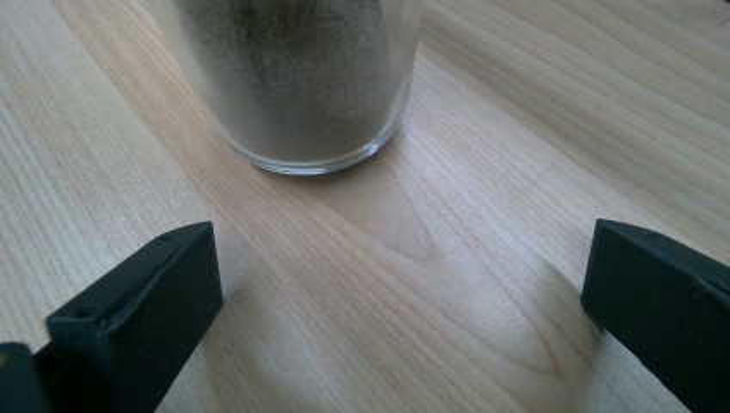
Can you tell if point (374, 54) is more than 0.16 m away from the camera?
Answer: Nope.
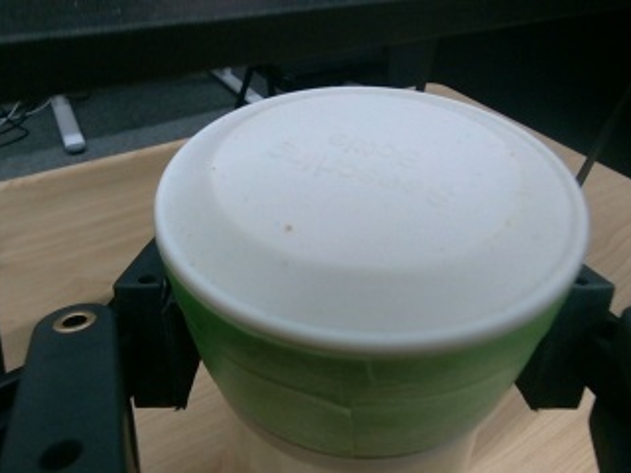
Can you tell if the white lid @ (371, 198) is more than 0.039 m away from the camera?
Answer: Yep.
